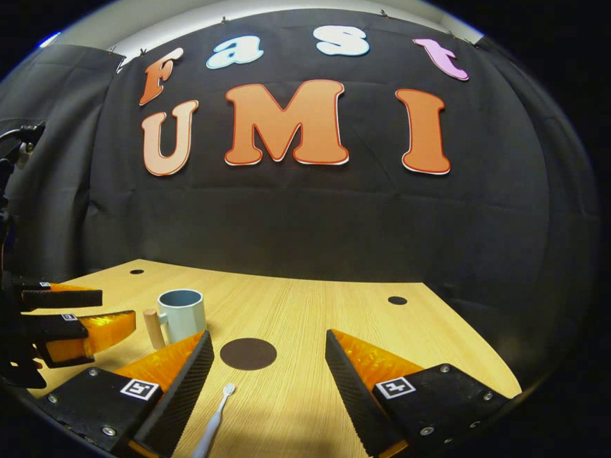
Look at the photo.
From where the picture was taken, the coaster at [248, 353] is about 28.4 centimeters away.
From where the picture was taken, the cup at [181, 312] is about 25.7 centimeters away.
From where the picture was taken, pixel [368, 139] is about 55.1 centimeters away.
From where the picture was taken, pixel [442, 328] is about 34.3 centimeters away.
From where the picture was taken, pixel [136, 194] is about 71.1 centimeters away.
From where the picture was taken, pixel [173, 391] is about 5.7 centimeters away.
